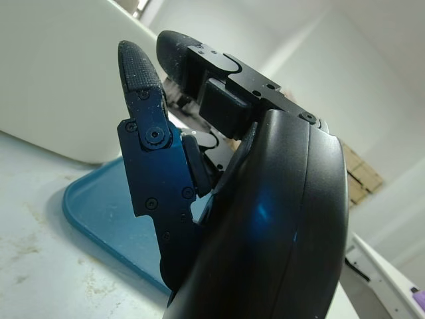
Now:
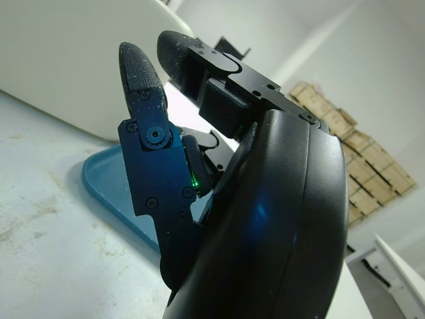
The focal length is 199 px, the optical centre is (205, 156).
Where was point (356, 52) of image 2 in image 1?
[323, 61]
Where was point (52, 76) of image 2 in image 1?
[27, 100]
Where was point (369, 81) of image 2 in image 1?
[336, 88]
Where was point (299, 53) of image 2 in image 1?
[271, 63]
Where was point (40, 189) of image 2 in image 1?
[18, 226]
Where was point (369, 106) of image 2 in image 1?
[337, 111]
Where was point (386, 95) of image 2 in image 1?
[352, 100]
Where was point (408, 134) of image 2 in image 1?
[373, 136]
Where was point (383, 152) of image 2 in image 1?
[352, 153]
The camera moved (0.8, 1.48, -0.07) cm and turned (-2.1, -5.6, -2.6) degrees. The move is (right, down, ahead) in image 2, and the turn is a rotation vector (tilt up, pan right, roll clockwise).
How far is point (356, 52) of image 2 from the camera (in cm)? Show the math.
Match in image 1: (323, 61)
Lens distortion: small
Without the rotation = (323, 61) rotated by (2.1, 5.6, 2.6) degrees = (358, 51)
Parallax in x = 358 - 356 = 2 px, too small to triangulate
Depth: about 263.9 cm
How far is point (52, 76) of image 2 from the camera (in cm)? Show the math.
Match in image 1: (27, 100)
Lens distortion: small
Without the rotation = (27, 100) rotated by (2.1, 5.6, 2.6) degrees = (60, 90)
Parallax in y = 90 - 76 = 14 px
Pixels from centre = 90 - 156 = -66 px
Depth = (focal length * move down - pixels from centre * move ahead) / parallax = (199 * 1.48 - (-66) * (-0.07)) / 14 = (294.52 - 4.62) / 14 = 289.9 / 14 = 20.7 cm
